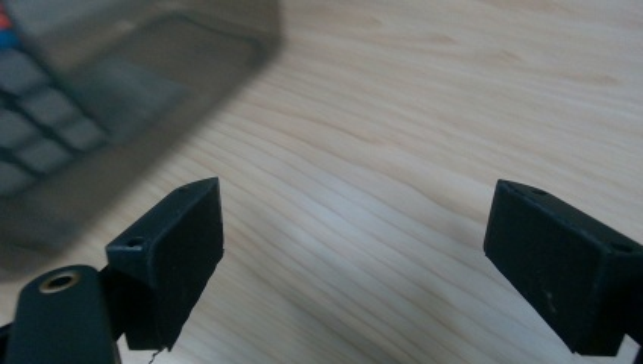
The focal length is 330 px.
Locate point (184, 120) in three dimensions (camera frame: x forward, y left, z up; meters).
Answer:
(0.182, 0.075, 0.035)

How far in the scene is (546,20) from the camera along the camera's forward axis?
0.203 meters

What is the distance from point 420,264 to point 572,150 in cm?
9.0

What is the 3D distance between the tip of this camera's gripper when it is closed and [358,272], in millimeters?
29

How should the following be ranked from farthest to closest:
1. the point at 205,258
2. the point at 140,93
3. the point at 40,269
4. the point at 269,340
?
1. the point at 140,93
2. the point at 40,269
3. the point at 269,340
4. the point at 205,258

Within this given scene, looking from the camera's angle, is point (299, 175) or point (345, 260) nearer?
point (345, 260)

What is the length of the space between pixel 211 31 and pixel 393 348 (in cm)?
22.7

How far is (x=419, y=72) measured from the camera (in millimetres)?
187

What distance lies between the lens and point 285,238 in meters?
0.136

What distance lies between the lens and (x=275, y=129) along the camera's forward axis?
171 mm

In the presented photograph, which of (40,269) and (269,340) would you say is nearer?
(269,340)

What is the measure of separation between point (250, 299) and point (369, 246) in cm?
5.0

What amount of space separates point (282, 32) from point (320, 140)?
103 millimetres

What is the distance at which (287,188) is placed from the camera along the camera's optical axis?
14.9 cm

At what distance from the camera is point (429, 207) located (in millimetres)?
138

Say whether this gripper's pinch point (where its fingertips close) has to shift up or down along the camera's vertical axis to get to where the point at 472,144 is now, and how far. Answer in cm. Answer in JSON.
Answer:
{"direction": "up", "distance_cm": 2.6}

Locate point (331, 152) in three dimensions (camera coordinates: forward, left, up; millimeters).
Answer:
(159, -5, 15)

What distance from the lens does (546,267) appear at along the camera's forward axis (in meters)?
0.074

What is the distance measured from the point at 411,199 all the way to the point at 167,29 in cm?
21.6

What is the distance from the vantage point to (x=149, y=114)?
188mm

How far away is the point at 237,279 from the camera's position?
0.128 m

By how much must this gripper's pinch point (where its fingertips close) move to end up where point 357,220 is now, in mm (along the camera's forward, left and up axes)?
(25, -6, -8)

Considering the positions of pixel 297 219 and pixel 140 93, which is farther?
pixel 140 93

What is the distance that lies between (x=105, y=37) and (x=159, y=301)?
257 millimetres

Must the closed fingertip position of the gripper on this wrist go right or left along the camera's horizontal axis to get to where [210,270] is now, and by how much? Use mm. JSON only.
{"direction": "left", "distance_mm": 38}

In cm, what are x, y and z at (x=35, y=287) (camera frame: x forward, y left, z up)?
(5.7, 5.0, -1.8)

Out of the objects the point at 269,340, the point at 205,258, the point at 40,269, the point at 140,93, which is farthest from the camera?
the point at 140,93
